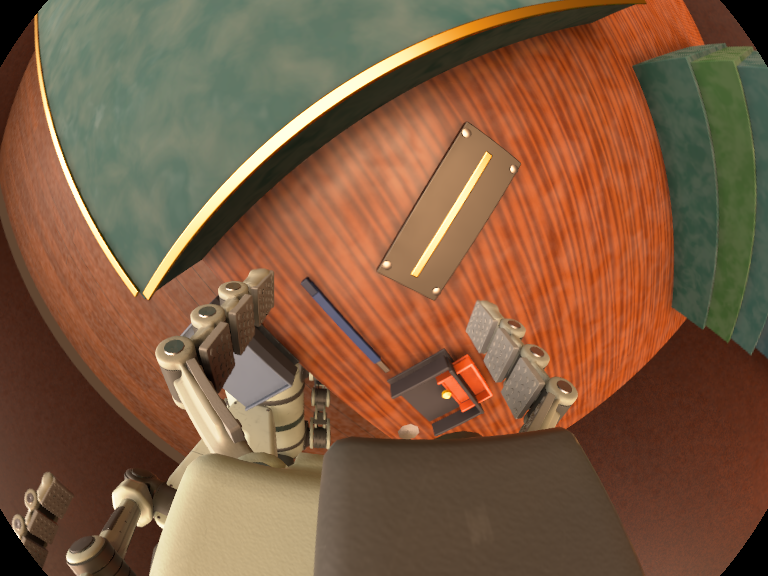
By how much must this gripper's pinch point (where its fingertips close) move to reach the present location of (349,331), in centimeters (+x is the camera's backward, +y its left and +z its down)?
(-22.1, 4.4, 5.3)

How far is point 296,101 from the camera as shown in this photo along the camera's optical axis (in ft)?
0.492

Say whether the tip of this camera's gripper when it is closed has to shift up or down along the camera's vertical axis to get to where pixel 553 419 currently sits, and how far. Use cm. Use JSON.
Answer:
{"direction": "down", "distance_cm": 4.0}

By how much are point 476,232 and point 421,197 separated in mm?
84

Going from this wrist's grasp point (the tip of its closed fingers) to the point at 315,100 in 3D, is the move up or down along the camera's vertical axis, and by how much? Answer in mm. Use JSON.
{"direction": "up", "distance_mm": 140}

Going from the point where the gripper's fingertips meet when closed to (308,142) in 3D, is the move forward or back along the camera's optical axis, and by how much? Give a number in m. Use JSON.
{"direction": "forward", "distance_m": 0.069}

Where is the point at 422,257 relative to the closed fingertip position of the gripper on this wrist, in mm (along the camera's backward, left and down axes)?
(-179, -52, -46)

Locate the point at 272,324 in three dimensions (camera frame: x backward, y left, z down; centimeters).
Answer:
(-37.1, 16.6, 5.4)

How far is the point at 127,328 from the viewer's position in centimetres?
119.6

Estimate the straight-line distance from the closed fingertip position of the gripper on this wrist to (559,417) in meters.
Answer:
0.110

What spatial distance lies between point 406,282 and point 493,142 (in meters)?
0.211

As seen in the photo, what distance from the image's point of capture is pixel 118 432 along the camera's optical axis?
1.495 m

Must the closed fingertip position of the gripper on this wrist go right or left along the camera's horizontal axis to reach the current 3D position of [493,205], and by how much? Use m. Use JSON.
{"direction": "right", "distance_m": 0.142}

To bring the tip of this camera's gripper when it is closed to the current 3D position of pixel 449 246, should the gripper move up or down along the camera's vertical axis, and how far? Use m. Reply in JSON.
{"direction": "up", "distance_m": 0.060}

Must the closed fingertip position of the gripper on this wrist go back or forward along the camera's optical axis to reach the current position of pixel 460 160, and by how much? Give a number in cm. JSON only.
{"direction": "forward", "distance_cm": 13.2}

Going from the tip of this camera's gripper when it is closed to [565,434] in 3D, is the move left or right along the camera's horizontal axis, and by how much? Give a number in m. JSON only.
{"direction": "right", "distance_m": 0.027}

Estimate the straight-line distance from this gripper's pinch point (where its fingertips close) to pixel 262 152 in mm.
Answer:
133

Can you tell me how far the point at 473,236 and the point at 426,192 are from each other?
0.083m

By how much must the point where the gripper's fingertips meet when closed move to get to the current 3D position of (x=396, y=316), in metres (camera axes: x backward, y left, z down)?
(-0.226, -0.022, 0.032)

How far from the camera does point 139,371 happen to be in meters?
1.351
